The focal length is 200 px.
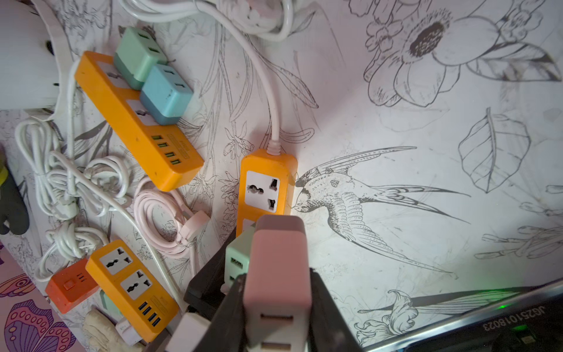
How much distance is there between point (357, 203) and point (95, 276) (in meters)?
0.404

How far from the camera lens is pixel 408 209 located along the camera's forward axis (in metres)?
0.178

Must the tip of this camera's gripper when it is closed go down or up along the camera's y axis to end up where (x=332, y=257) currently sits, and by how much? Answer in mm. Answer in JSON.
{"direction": "down", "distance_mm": 36}

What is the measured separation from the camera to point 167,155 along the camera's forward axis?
20.9 centimetres

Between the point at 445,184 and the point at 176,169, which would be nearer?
the point at 445,184

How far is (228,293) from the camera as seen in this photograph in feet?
0.262

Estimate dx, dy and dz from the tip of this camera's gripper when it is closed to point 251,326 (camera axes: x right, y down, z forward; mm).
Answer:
(-10, 3, -21)

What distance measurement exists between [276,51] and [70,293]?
1.701 ft

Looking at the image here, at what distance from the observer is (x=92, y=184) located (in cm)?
27.2

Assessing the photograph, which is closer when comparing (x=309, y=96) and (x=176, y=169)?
(x=309, y=96)

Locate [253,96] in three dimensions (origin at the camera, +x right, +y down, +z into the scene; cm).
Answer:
(-2.3, -7.2, 20.1)

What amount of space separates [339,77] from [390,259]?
16.8 centimetres

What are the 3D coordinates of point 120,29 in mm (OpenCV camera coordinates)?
(-187, -160, 238)

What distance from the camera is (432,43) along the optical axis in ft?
0.474

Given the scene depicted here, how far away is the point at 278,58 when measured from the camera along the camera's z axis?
0.184 metres

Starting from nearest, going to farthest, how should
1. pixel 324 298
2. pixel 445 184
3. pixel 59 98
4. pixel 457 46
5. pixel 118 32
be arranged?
pixel 324 298 → pixel 457 46 → pixel 445 184 → pixel 118 32 → pixel 59 98

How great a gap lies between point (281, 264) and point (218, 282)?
153mm

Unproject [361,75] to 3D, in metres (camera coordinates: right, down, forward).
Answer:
(0.071, -0.075, 0.165)

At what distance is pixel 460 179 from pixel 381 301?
0.448ft

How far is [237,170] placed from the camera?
23.1 cm

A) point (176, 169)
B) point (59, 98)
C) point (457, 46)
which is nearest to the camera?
point (457, 46)

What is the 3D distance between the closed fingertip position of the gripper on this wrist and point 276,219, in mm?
29

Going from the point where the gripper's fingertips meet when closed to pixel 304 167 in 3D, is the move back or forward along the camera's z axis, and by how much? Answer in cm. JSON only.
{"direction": "forward", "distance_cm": 10.6}

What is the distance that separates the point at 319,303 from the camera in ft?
0.240

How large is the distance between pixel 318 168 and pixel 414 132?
3.28 inches

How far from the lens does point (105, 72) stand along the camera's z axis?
20.8cm

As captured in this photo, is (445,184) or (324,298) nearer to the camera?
(324,298)
